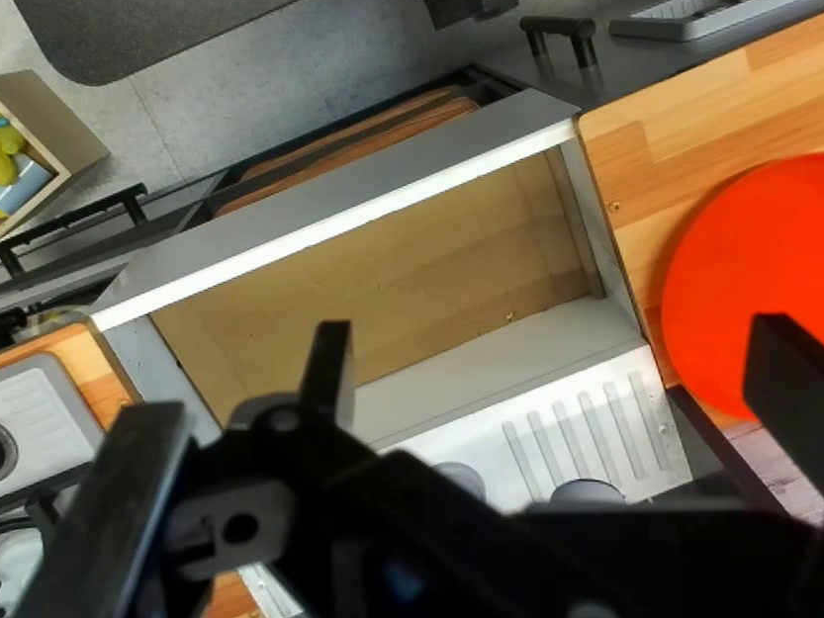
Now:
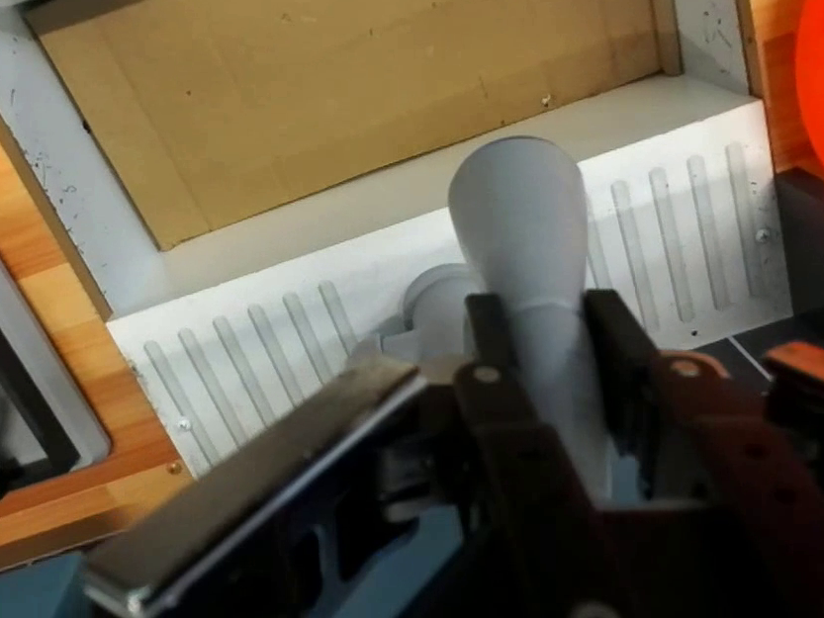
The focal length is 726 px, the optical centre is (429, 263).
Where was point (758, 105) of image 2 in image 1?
[646, 347]
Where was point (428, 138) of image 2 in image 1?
[424, 349]
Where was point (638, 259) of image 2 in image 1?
[576, 448]
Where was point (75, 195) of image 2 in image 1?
hidden
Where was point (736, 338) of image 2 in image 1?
[653, 498]
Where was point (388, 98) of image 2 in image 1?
[393, 325]
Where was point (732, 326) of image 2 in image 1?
[650, 490]
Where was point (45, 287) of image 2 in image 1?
hidden
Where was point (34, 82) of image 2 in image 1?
[148, 348]
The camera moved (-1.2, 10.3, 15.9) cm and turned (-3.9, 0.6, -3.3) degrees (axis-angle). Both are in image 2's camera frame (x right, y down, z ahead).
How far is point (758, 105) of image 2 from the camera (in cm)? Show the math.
Match in image 1: (646, 347)
Lens distortion: small
Corrected for the turn = (646, 347) rotated by (3.9, -0.6, 3.3) degrees = (633, 309)
Shift in y = 309 − 105 = 204 px
Pixels from centre = 309 − 263 = 46 px
Depth = (focal length × move down − pixels from centre × move ahead) / shift = (726 × 10.3 − 46 × 15.9) / 204 = (7477.8 − 731.4) / 204 = 6746.4 / 204 = 33.1 cm
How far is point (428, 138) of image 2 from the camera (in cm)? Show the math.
Match in image 1: (424, 349)
Lens distortion: small
Corrected for the turn = (424, 349) rotated by (3.9, -0.6, 3.3) degrees = (413, 299)
Shift in y = 299 − 138 = 161 px
Pixels from centre = 299 − 263 = 36 px
Depth = (focal length × move down − pixels from centre × move ahead) / shift = (726 × 10.3 − 36 × 15.9) / 161 = (7477.8 − 572.4) / 161 = 6905.4 / 161 = 42.9 cm
